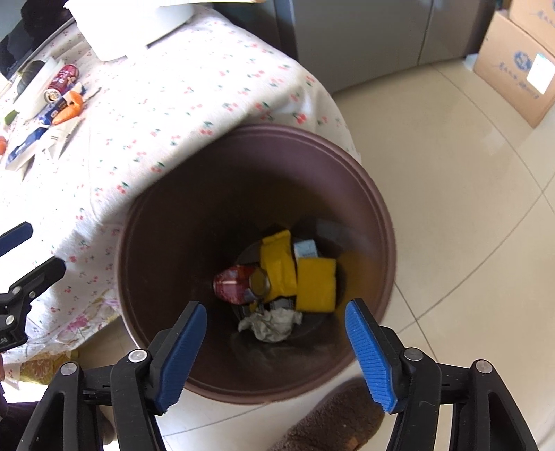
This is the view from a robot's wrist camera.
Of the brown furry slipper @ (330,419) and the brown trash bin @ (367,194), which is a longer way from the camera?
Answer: The brown furry slipper.
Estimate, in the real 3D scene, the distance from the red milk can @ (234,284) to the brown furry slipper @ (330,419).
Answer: 28.9cm.
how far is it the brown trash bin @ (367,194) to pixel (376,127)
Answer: 43.5cm.
